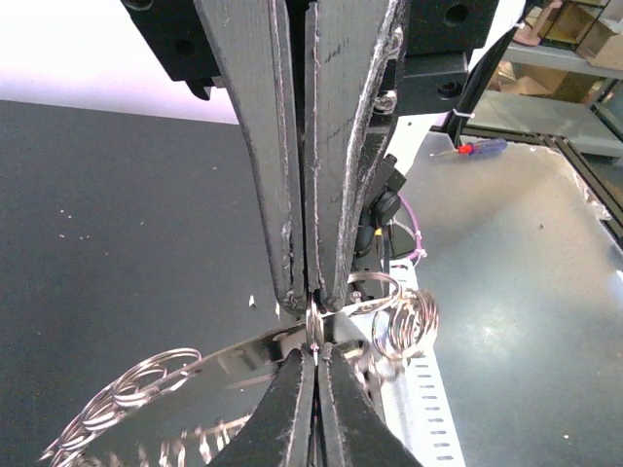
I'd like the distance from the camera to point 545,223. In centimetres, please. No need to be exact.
About 61 centimetres.

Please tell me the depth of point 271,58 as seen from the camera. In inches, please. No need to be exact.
The depth is 3 inches.

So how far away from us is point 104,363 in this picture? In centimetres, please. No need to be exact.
Somewhere near 36 centimetres.

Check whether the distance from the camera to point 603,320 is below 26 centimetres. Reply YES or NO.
NO

